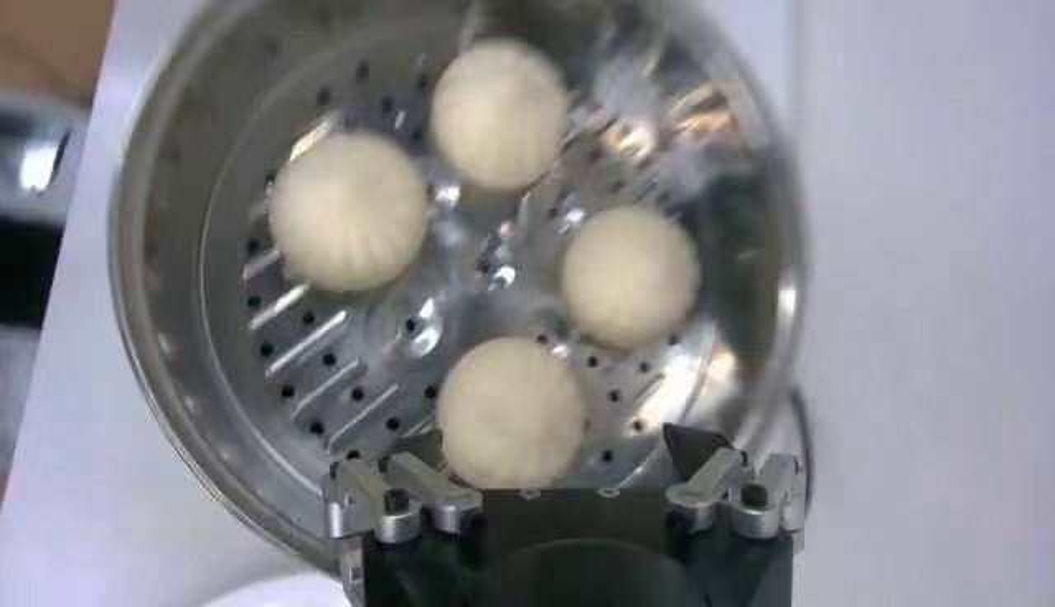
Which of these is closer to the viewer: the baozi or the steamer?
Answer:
The steamer.
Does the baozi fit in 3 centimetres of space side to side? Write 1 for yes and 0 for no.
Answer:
0
